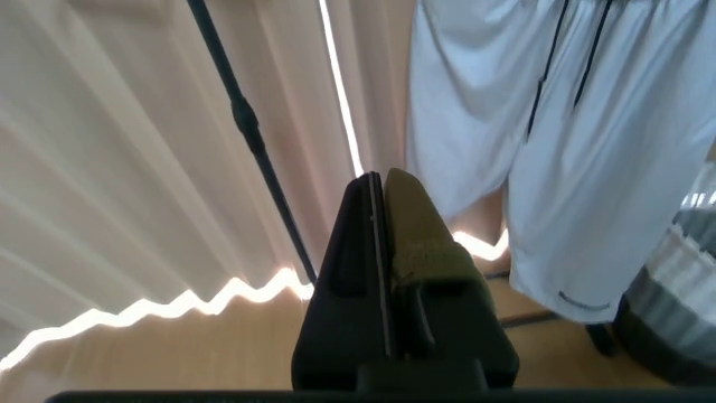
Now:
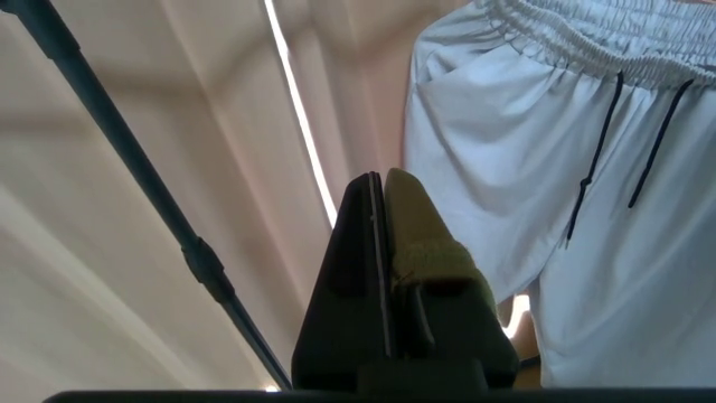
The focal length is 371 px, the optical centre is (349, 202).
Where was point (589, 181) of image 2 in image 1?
[544, 79]
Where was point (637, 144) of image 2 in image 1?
[580, 48]
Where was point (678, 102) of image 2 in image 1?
[608, 11]
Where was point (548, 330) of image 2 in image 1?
[515, 225]
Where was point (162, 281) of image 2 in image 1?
[206, 156]
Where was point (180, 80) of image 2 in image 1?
out of view
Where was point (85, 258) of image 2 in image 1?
[151, 122]
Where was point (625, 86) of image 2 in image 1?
out of view
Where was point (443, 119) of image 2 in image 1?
[440, 26]
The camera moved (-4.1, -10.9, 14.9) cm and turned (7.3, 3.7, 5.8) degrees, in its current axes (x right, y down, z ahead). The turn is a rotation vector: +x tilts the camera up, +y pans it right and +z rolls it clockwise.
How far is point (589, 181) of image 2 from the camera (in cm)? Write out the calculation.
Match in image 1: (544, 79)
Lens distortion: small
With the camera's turn undone = (544, 79) rotated by (-7.3, -3.7, -5.8) degrees = (498, 116)
Parallax in x = 498 - 589 = -91 px
Pixels from centre = 498 - 349 = 149 px
Depth = (focal length · move right - pixels from centre · move ahead) / parallax = (371 · (-4.1) - 149 · 14.9) / (-91) = (-1521.1 - 2220.1) / (-91) = -3741.2 / (-91) = 41.1 cm
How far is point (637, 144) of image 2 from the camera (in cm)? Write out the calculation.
Match in image 1: (580, 48)
Lens distortion: too large to triangulate
Depth ≈ 37.0 cm
